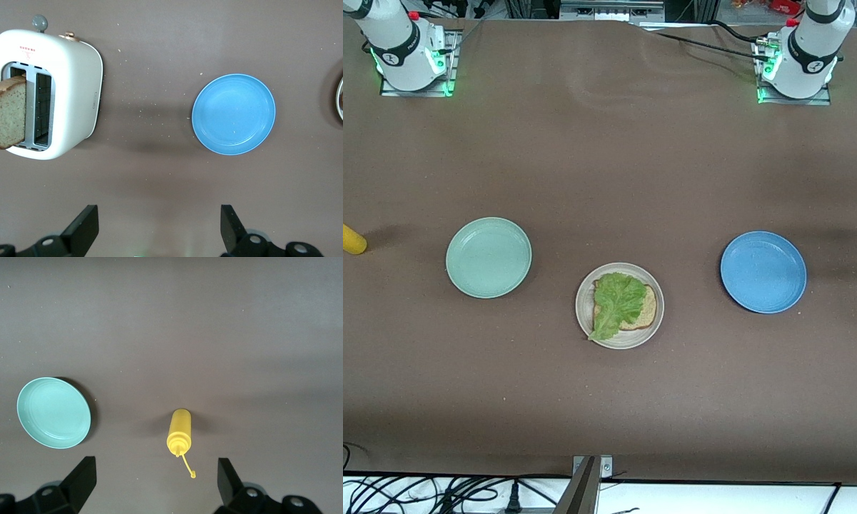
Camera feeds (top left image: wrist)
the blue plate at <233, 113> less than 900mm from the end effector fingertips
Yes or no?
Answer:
Yes.
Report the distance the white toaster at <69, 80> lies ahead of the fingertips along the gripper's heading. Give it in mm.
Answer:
193mm.
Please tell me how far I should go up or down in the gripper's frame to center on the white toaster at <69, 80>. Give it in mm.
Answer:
Up 130mm.
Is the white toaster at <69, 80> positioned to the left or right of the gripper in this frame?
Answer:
Left.
